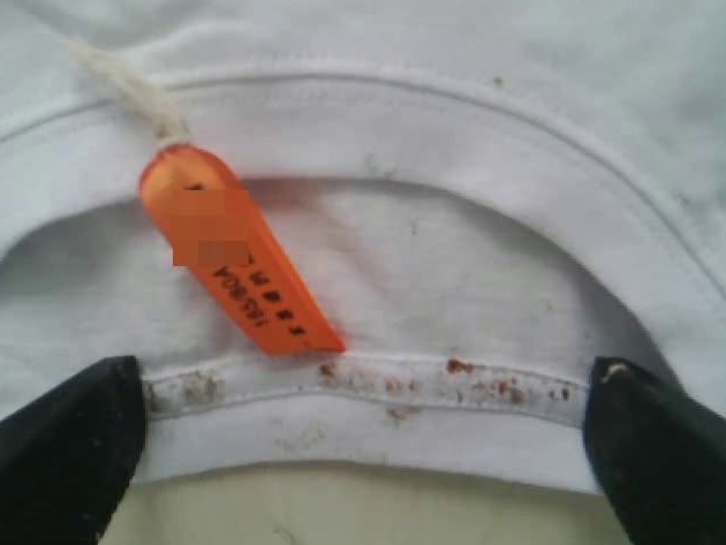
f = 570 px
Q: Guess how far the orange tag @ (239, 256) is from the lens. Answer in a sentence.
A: It's about 104 mm away.
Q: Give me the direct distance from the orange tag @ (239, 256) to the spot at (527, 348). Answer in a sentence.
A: That's roughly 66 mm.
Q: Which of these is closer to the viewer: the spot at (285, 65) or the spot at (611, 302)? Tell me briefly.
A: The spot at (285, 65).
